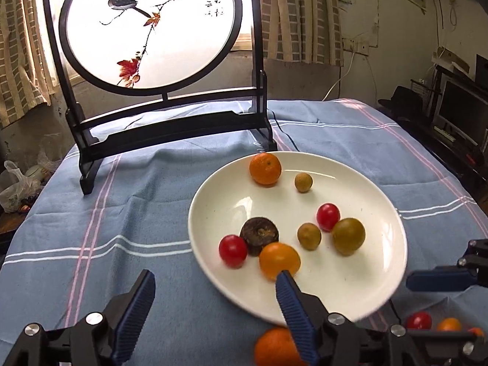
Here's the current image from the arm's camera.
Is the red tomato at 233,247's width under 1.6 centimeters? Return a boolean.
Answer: False
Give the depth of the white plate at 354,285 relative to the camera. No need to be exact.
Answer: 19 centimeters
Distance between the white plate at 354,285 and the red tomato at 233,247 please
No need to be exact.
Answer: 13 centimeters
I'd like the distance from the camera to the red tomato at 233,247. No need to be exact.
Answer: 21 centimeters
